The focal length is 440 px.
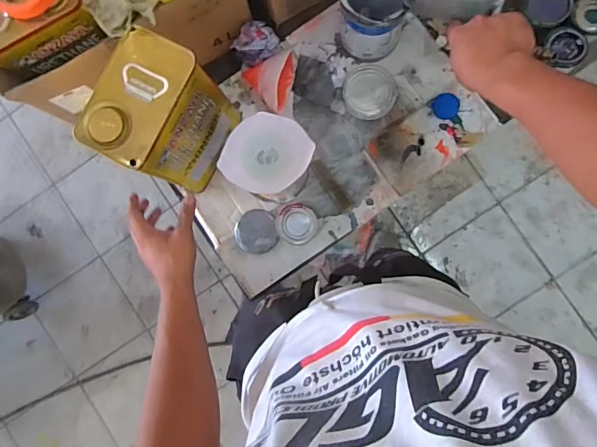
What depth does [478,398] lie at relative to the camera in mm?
265

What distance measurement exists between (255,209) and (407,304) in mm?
422

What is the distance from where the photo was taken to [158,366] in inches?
20.18

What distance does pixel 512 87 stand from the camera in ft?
1.552

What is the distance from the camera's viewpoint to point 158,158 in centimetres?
58.6

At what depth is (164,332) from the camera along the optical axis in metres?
0.539

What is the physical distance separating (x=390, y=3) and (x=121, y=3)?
394 millimetres

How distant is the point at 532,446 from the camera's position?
224mm

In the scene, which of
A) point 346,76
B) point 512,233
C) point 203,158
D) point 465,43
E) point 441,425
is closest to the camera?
point 441,425

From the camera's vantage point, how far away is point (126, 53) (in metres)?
0.570

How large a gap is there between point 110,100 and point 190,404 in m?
0.389

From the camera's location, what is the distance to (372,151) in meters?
0.788

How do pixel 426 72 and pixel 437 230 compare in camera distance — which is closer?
pixel 426 72

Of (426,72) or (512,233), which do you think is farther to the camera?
(512,233)

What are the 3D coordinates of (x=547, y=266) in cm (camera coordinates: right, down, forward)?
(83.6, 14.5, 149.4)

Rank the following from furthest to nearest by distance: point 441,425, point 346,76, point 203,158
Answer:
point 346,76 > point 203,158 > point 441,425

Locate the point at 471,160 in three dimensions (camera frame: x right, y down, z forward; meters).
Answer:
(0.572, -0.209, 1.472)

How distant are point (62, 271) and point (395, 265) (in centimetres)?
125.0

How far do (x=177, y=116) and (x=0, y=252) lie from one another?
0.999 metres

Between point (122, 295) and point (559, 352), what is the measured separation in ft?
4.830

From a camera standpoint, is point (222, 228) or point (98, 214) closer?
point (222, 228)

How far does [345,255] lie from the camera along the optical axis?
1456 millimetres

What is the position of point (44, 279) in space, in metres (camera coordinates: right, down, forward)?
(-0.863, 0.189, 1.505)
